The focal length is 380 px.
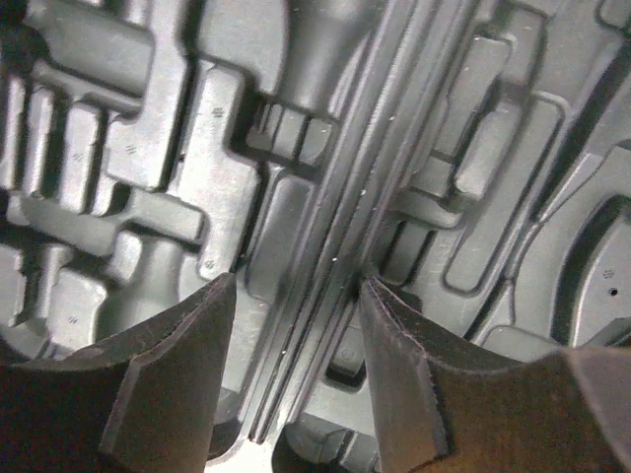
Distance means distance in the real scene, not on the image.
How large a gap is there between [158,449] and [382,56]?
0.397 ft

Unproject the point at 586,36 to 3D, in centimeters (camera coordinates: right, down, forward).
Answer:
(9.1, -6.6, 12.7)

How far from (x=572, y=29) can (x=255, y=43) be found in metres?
0.106

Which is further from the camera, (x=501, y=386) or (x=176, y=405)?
(x=176, y=405)

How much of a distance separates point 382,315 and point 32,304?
0.159m

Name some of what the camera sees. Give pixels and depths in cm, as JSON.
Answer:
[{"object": "case", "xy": [325, 197], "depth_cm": 13.6}]

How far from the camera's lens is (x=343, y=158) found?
0.132 m

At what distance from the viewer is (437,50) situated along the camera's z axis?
116 mm

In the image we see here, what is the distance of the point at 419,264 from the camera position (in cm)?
15.4

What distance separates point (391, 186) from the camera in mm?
129

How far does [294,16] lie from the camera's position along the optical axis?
0.421ft

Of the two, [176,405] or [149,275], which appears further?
[149,275]

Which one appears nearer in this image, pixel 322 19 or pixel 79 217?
pixel 322 19

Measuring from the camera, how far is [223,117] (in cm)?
13.3

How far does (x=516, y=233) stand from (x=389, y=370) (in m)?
0.085

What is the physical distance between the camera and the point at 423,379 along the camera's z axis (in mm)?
68

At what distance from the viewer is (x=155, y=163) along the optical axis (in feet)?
0.460

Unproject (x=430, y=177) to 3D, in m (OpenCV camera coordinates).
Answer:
(0.042, -0.020, 0.136)
